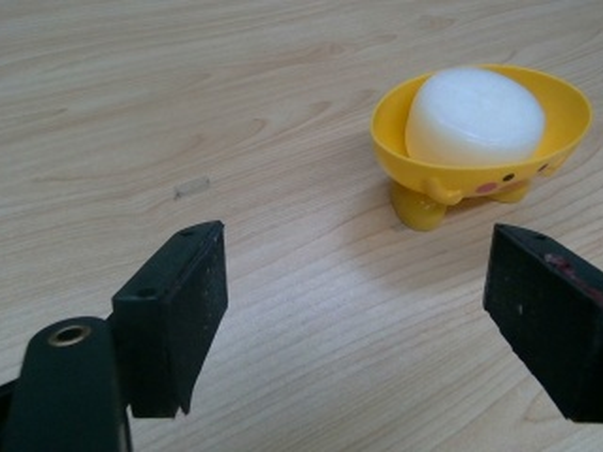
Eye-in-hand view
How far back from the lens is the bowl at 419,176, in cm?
Approximately 18.9 cm.
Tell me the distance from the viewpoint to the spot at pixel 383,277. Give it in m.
Somewhere near 0.211 m.
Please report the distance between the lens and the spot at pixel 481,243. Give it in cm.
Approximately 22.5 cm.
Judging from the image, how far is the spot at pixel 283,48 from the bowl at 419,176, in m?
Just about 0.195 m.
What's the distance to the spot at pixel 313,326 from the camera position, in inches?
7.7 in from the camera.
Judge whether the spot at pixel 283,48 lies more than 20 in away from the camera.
No
